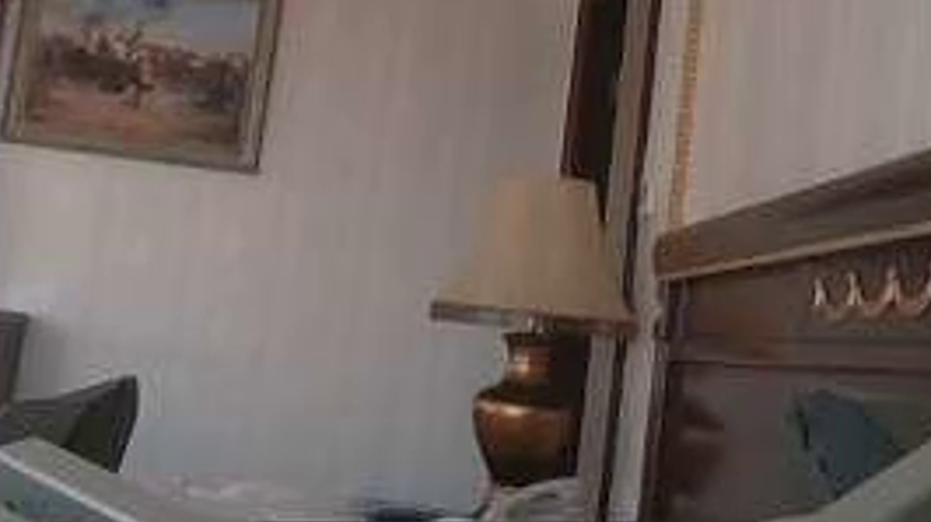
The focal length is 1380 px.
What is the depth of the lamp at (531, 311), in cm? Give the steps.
True span ≈ 56.7 cm
Edges: (494, 189), (573, 447)
Span in pixels = √((573 − 494)² + (447 − 189)²) = 270 px
Distance from the camera = focal length × true span ÷ span in pixels = 1380 × 56.7 ÷ 270 = 289.8 cm
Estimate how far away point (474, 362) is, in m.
4.196
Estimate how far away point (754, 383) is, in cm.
192.5
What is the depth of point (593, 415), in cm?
318.6
